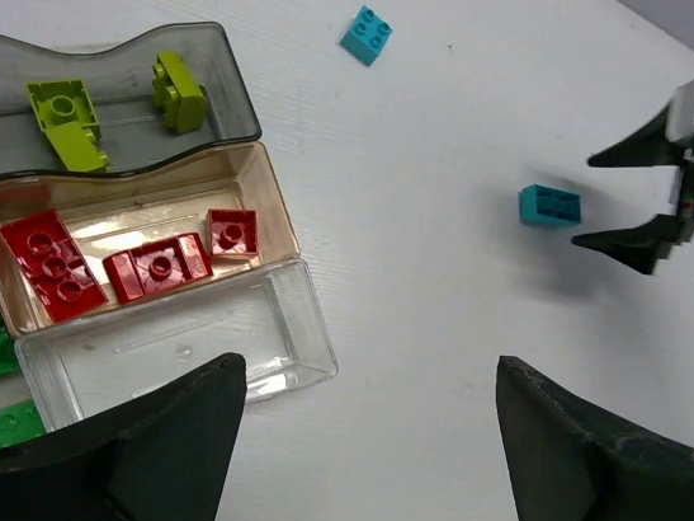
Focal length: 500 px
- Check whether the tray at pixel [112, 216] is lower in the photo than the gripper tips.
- No.
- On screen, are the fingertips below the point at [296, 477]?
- No.
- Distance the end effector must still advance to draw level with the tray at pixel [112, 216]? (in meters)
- 0.173 m.
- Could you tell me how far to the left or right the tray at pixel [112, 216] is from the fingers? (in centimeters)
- Left 17.8 cm.
